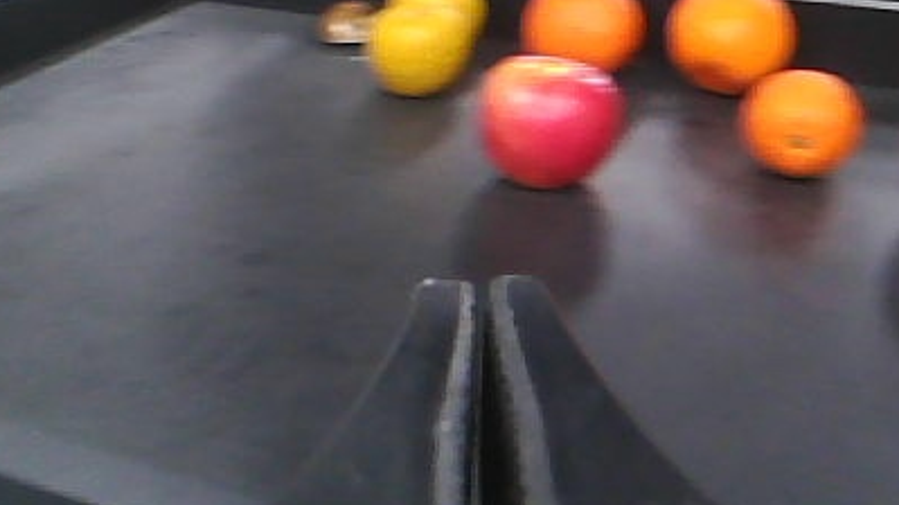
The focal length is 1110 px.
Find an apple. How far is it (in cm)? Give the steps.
Location: (550, 111)
Edge pixels: (481, 121), (622, 121)
Size in pixels = 622 − 481 = 141 px
Real size ≈ 9.6 cm
Distance from the camera = focal length × real size / size in pixels = 1110 × 9.6 / 141 = 75.6 cm
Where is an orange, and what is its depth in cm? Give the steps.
Location: (731, 25)
Edge pixels: (668, 37), (796, 37)
Size in pixels = 796 − 668 = 128 px
Real size ≈ 10.3 cm
Distance from the camera = focal length × real size / size in pixels = 1110 × 10.3 / 128 = 89.3 cm
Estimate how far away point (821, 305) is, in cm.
63.6
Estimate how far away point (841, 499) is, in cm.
49.2
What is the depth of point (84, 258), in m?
0.68
